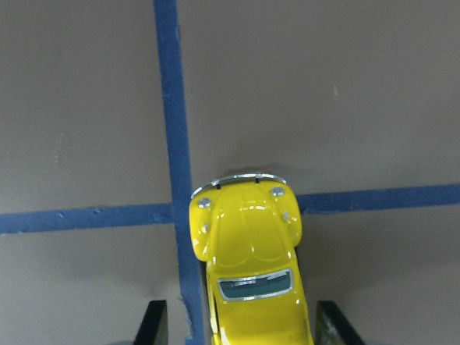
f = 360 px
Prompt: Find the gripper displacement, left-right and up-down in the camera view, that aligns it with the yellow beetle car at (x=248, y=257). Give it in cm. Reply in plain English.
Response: You'd go 0.1 cm right and 3.3 cm up.

